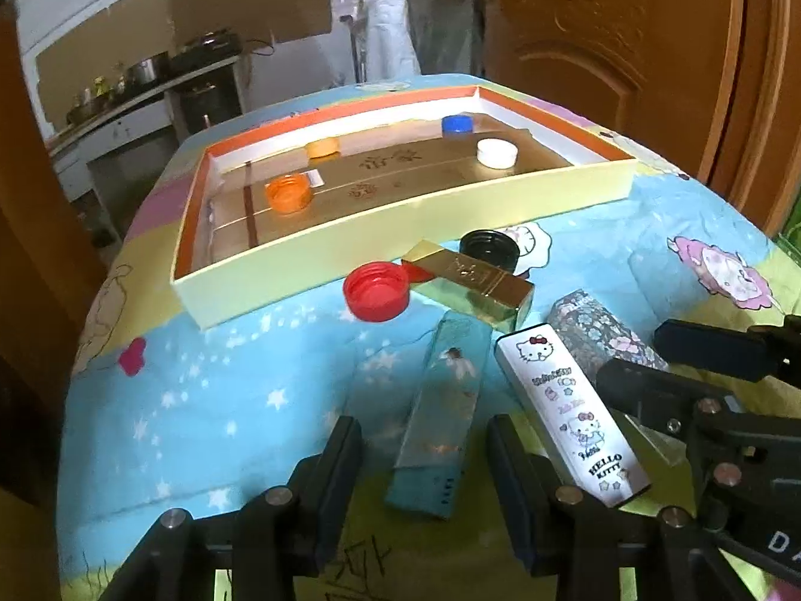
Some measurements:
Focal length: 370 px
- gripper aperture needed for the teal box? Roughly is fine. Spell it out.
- two centimetres
